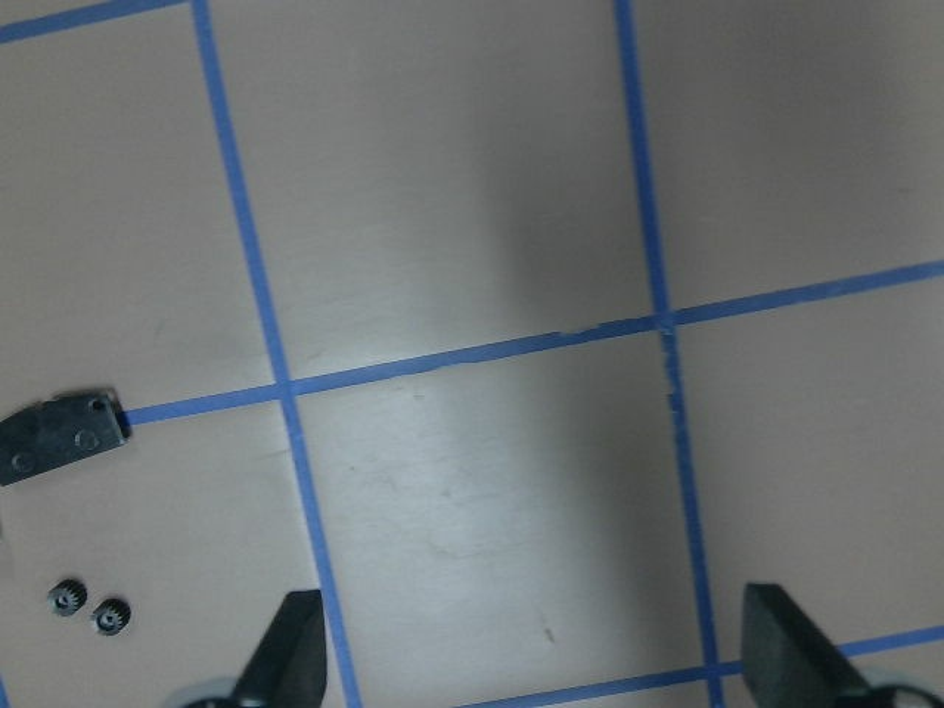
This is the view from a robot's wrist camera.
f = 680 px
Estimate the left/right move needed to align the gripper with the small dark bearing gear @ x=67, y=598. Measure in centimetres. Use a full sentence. The side-to-side move that centers the gripper on the small dark bearing gear @ x=67, y=598 is 28.2 centimetres to the left.
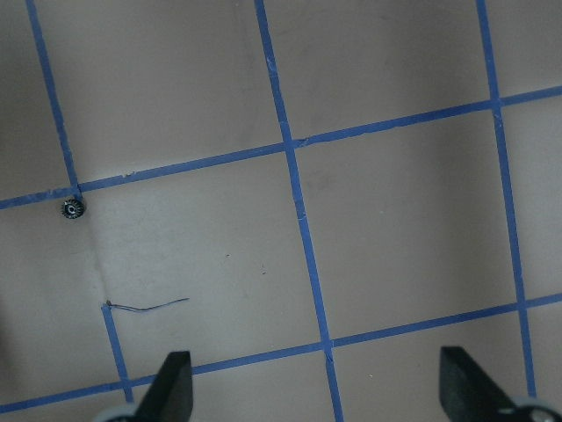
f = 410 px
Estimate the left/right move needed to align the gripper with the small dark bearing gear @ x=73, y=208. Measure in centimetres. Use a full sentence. The side-to-side move that centers the gripper on the small dark bearing gear @ x=73, y=208 is 24.9 centimetres to the left.
